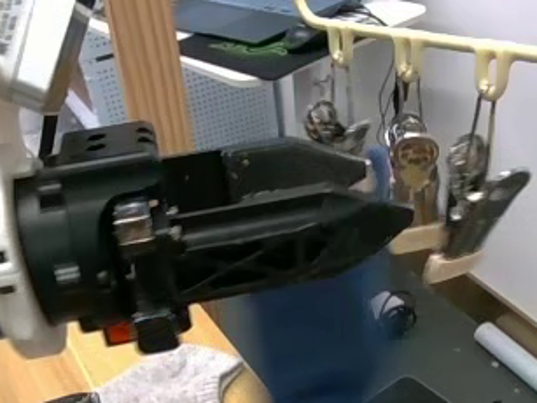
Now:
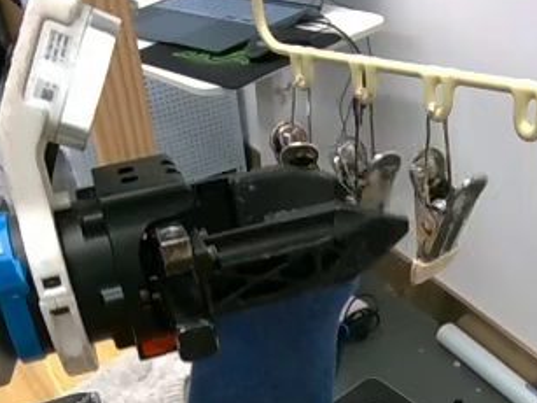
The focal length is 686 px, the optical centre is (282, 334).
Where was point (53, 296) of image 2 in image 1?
moved
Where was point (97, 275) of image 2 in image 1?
moved
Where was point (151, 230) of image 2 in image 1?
moved
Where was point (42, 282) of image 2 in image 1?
moved
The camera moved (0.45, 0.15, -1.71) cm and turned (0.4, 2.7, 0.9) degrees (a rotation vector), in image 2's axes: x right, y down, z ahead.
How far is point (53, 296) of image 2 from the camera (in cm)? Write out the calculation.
Same point in image 1: it moved, so can't triangulate
Depth by eye ≈ 20.4 cm
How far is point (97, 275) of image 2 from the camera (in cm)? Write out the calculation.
Same point in image 1: it moved, so can't triangulate
Depth by eye ≈ 20.5 cm
